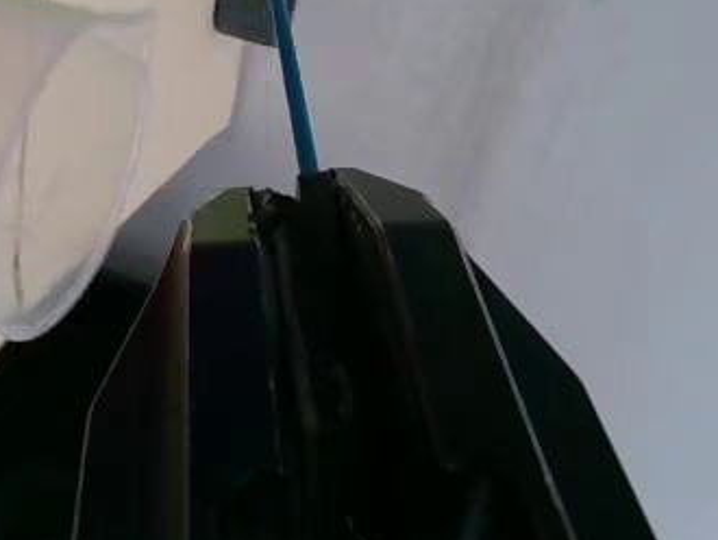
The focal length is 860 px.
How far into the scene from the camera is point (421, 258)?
71 mm

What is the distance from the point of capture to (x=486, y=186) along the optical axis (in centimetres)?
74.9

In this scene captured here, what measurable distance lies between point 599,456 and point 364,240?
2.4 cm

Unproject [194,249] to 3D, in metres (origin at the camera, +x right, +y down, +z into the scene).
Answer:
(-0.014, -0.002, 0.072)

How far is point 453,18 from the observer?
0.694m

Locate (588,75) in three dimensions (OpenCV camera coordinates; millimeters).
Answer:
(178, -154, 691)

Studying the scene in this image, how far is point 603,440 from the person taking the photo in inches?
2.65

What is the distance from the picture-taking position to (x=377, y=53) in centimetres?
71.7

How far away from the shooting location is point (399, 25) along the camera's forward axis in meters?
0.706

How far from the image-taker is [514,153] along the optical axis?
0.732 metres

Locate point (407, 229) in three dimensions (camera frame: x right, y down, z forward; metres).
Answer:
(0.004, -0.004, 0.074)

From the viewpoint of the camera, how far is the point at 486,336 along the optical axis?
0.221 feet

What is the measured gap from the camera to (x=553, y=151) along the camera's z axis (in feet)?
2.377
